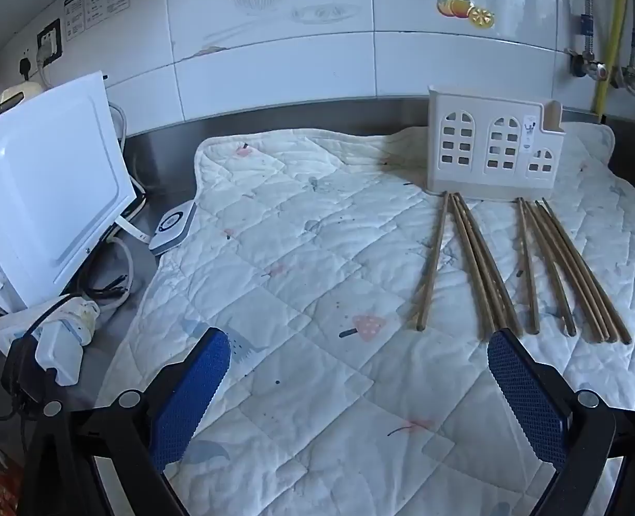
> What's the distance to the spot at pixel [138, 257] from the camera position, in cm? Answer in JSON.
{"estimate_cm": 38.7}
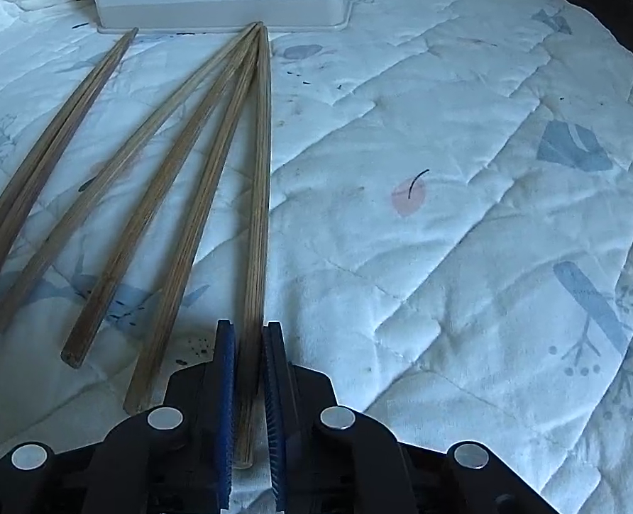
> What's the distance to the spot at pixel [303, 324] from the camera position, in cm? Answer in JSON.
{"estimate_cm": 13.2}
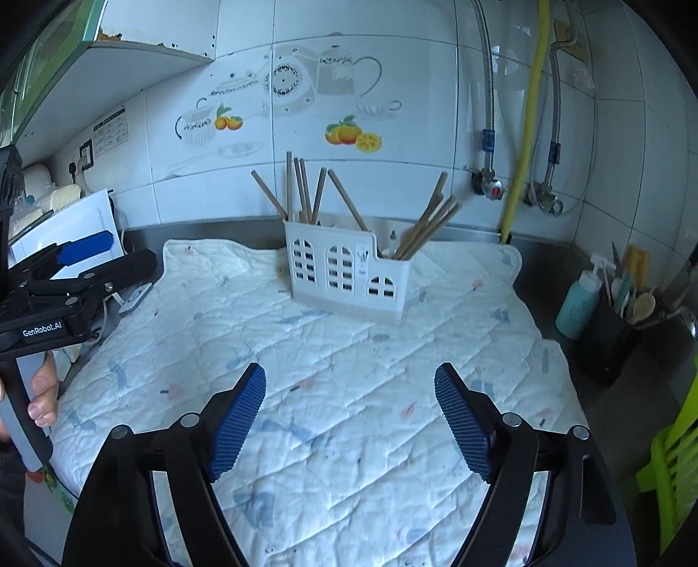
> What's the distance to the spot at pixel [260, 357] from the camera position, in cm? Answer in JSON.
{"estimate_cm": 34.3}
